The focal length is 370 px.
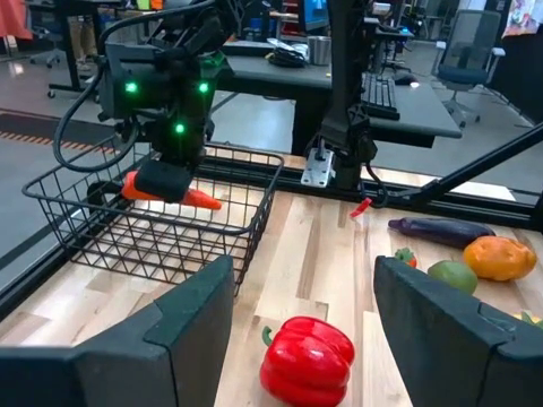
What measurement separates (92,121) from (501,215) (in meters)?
3.68

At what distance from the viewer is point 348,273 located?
525 millimetres

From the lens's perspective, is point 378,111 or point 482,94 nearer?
point 378,111

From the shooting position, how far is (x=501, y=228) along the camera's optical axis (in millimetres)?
654

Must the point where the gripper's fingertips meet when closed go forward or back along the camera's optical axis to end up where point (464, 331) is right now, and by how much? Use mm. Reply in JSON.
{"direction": "back", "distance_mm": 47}

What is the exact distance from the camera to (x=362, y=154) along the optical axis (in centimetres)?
65.4

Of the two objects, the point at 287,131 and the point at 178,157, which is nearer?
the point at 178,157

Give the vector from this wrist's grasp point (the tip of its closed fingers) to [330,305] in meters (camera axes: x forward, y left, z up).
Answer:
(0.358, -0.066, -0.111)

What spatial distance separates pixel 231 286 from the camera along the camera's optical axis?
3.78 inches

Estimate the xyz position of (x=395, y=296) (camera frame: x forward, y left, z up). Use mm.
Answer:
(89, -30, -23)

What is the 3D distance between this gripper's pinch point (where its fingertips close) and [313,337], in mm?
250

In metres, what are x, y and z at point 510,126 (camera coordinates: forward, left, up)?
(4.175, -2.749, 0.890)

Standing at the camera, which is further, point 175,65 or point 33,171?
point 33,171

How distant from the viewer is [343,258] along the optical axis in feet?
1.82

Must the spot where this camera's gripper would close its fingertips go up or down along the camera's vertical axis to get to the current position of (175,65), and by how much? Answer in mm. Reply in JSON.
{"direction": "up", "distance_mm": 169}

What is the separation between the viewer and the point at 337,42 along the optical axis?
55.0 centimetres

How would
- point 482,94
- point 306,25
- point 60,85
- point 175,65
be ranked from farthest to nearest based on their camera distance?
1. point 482,94
2. point 60,85
3. point 306,25
4. point 175,65

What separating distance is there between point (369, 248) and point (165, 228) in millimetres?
328

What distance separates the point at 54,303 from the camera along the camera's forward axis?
1.448ft

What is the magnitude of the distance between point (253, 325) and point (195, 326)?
384mm

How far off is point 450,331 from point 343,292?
441mm

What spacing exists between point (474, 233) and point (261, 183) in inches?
15.12

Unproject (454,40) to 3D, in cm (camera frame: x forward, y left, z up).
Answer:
(379.9, -190.5, 170.3)

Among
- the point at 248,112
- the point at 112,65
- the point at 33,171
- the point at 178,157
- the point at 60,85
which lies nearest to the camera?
the point at 112,65

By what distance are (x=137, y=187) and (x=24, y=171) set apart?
273.1 centimetres

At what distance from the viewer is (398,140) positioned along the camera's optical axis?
979mm

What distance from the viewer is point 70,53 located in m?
3.88
